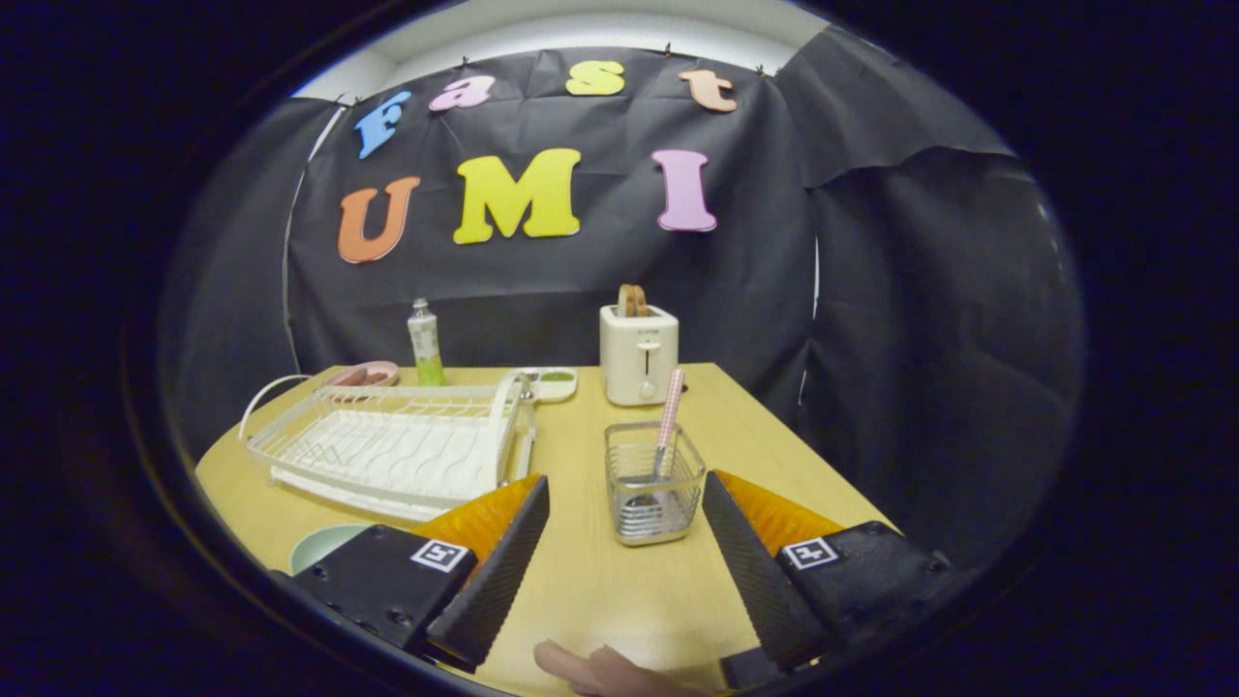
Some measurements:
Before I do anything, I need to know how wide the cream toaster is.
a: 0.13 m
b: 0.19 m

a

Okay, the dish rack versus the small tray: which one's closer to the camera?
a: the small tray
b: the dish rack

b

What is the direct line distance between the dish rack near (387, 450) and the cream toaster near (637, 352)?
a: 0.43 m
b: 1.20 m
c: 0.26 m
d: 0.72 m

a

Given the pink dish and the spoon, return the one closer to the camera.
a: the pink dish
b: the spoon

b

